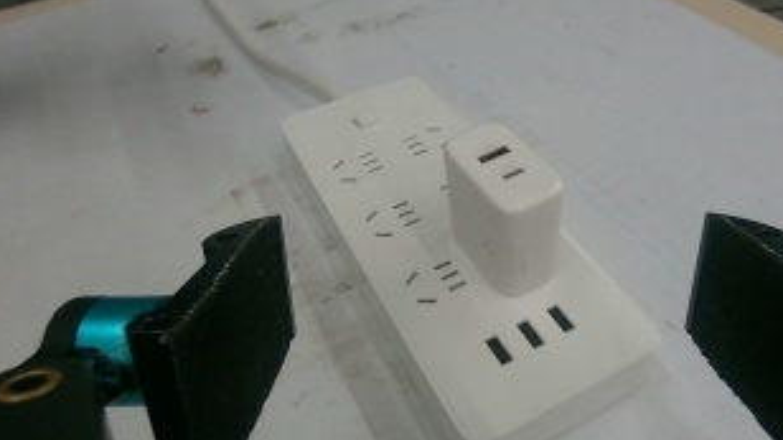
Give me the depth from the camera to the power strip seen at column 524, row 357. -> 20.3 centimetres
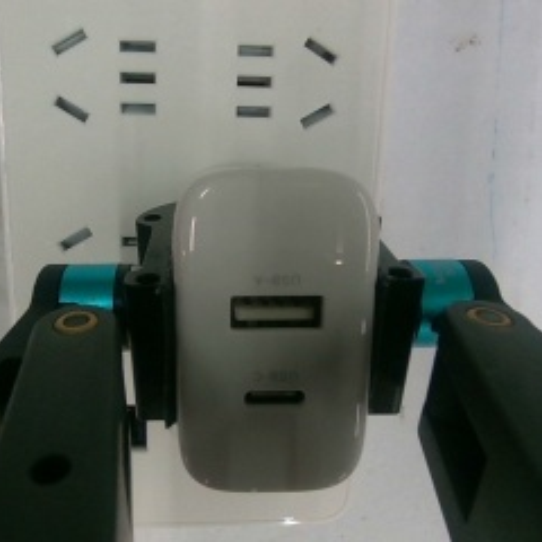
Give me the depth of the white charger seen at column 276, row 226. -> 7.9 centimetres
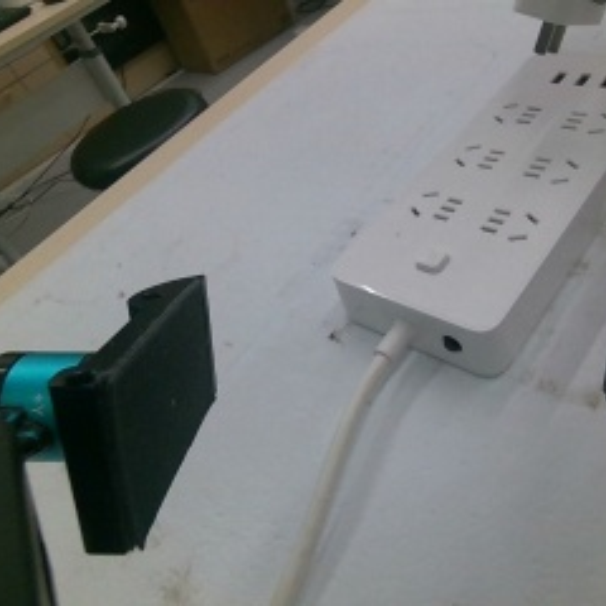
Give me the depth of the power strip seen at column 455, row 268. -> 23.3 centimetres
